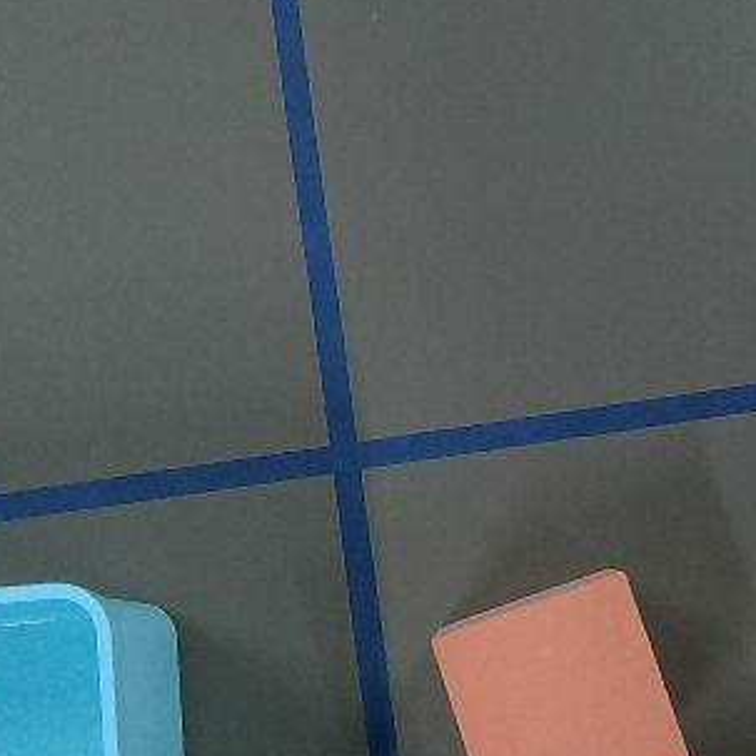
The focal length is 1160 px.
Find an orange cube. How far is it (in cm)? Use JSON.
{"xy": [550, 674], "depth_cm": 35.0}
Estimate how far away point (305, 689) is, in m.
0.407
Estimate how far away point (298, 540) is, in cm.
41.4
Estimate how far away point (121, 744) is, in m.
0.314
